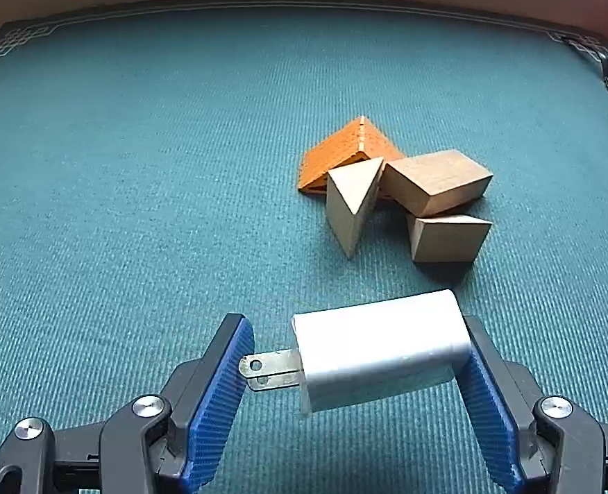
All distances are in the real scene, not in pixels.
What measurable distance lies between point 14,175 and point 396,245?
227mm

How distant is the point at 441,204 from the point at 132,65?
0.260 m

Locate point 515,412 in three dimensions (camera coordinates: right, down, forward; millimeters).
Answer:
(40, 33, 72)

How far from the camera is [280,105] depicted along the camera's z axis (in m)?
0.258

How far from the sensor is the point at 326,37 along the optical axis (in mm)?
327

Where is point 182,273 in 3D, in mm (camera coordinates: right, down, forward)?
(-52, 12, 178)

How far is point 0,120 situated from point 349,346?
31.5cm

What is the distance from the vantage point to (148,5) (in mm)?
383

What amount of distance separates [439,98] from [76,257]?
24.3 centimetres

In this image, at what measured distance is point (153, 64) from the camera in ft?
0.972

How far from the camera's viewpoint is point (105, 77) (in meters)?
0.288

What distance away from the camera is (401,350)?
9.4cm

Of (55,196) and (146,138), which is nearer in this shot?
(55,196)

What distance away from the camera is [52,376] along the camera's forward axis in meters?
0.144

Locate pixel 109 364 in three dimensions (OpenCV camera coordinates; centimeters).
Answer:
(-7.6, 4.6, 15.0)

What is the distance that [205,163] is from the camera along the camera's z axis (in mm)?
223

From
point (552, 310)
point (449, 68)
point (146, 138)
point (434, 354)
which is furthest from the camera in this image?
point (449, 68)

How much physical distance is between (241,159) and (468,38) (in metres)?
0.262

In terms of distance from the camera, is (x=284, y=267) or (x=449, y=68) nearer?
(x=284, y=267)

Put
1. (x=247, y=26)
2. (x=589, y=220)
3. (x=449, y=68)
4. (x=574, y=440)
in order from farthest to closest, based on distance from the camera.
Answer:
1. (x=247, y=26)
2. (x=449, y=68)
3. (x=589, y=220)
4. (x=574, y=440)

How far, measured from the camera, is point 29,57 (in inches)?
12.67

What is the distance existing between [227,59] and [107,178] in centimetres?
14.3

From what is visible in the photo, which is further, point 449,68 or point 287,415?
point 449,68
